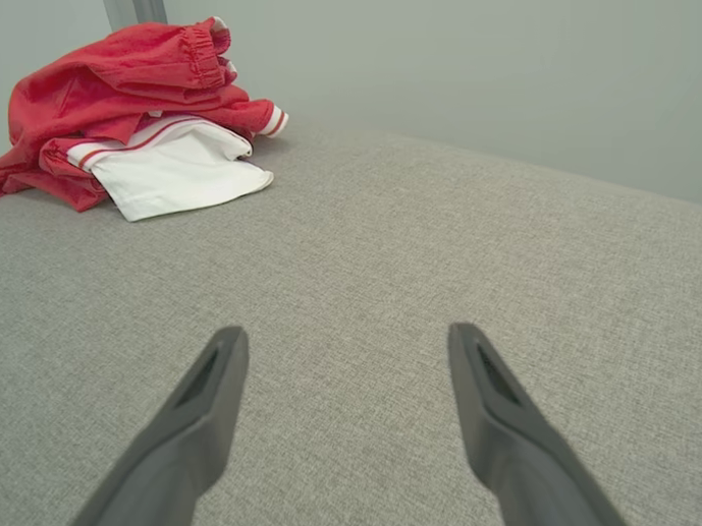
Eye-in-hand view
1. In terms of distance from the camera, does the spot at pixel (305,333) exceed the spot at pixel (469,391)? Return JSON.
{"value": true}
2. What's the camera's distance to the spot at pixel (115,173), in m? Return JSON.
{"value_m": 0.368}
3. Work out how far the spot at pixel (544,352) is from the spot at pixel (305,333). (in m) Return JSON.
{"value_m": 0.125}
